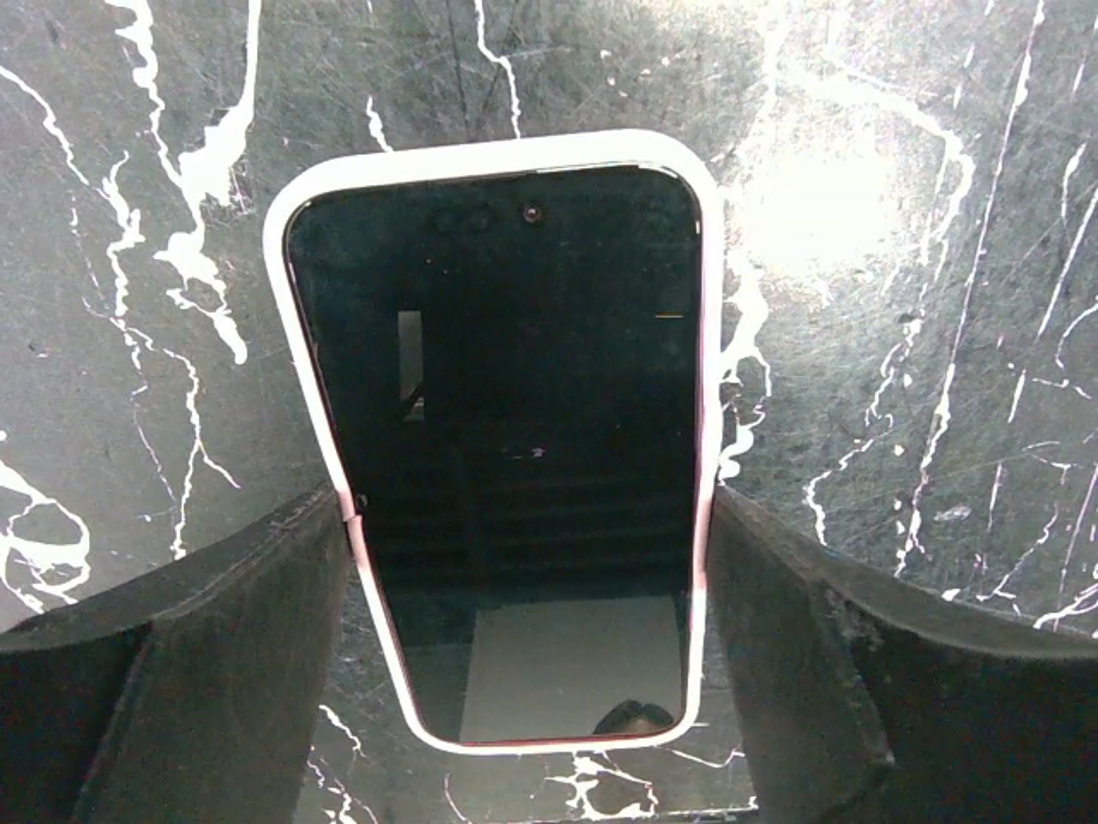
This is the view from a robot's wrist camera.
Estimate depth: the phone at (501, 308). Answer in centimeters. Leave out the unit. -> 12.1
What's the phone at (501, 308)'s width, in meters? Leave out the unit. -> 0.079
